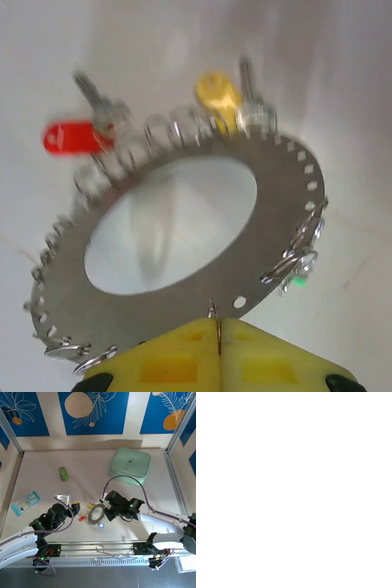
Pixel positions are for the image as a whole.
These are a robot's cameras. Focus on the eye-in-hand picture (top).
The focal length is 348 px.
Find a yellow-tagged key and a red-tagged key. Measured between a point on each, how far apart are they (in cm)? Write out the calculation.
Yellow-tagged key: pixel (216, 91), depth ≈ 21.4 cm
Red-tagged key: pixel (67, 138), depth ≈ 22.0 cm
Offset across the image ≈ 9.9 cm
Depth offset = 22.0 − 21.4 = 0.6 cm
Distance = √(offset across the image² + depth offset²) = √(9.9² + 0.6²) = 9.9 cm
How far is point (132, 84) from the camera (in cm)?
22.5
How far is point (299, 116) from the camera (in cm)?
21.1
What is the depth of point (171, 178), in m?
0.213
